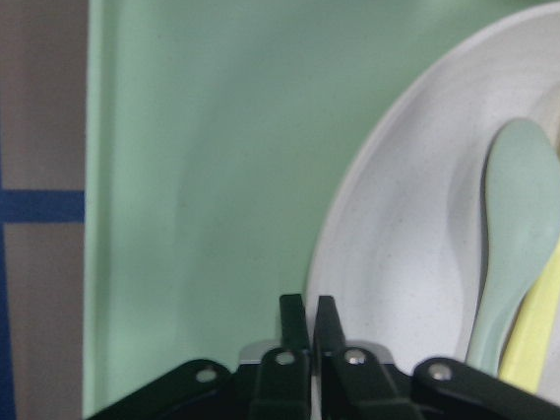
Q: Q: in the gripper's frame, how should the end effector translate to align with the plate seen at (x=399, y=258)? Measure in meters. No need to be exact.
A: 0.03m right and 0.02m up
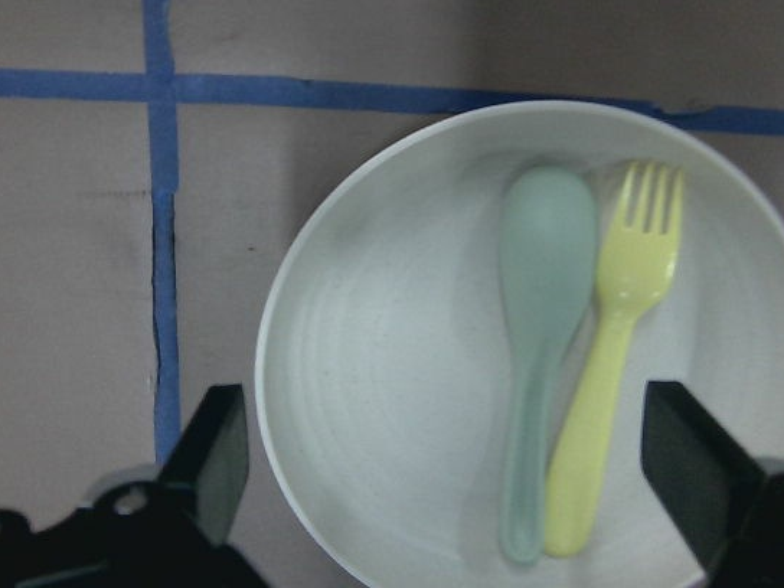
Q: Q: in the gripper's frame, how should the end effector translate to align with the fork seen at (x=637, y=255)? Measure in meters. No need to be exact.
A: 0.07m right and 0.02m up
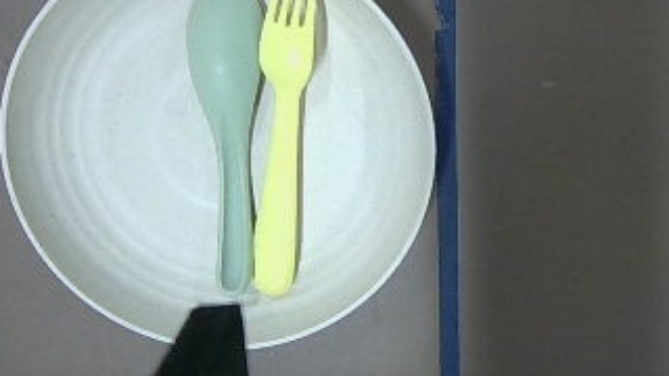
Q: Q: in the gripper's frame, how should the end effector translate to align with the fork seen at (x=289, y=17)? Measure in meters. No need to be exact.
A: 0.10m left and 0.01m up
